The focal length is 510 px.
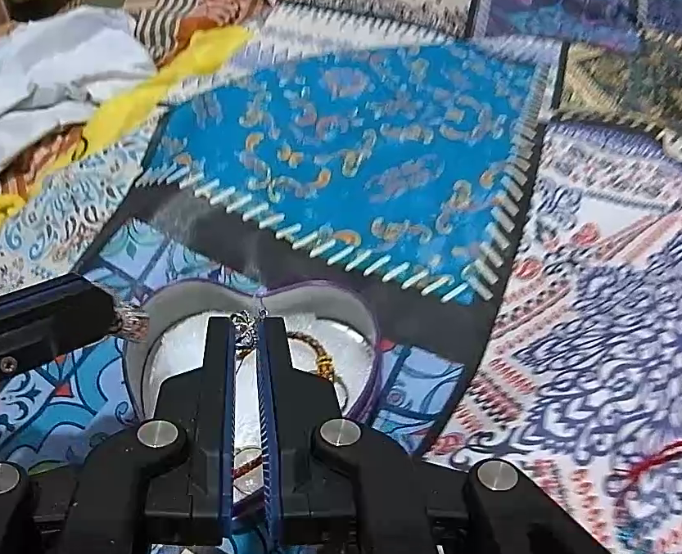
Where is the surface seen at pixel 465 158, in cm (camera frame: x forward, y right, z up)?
(27.2, 7.1, 6.4)

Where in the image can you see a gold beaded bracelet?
(322, 354)

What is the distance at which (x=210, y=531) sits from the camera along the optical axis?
0.069 meters

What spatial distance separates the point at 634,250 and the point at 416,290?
110 millimetres

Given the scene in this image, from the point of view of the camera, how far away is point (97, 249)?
0.248 metres

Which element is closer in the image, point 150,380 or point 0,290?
point 150,380

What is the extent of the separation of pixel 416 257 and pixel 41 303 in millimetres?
174

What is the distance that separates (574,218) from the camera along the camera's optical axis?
0.251 metres

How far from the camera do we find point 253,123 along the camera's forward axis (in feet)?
0.938

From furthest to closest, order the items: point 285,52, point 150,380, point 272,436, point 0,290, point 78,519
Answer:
point 285,52 → point 0,290 → point 150,380 → point 272,436 → point 78,519

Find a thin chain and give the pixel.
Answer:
(248,324)

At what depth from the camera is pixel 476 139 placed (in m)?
0.284

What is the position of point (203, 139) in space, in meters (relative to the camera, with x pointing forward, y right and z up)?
(0.277, -0.079, 0.079)

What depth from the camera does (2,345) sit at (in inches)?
4.33

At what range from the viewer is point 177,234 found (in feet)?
0.830

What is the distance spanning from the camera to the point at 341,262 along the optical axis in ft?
0.827

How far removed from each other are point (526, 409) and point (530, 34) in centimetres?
45.7

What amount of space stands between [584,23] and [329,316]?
0.503 metres

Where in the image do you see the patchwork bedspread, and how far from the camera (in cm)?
[375, 144], 28.8 cm

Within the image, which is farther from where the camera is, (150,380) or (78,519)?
(150,380)

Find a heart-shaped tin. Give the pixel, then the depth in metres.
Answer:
(338, 316), 0.202 metres
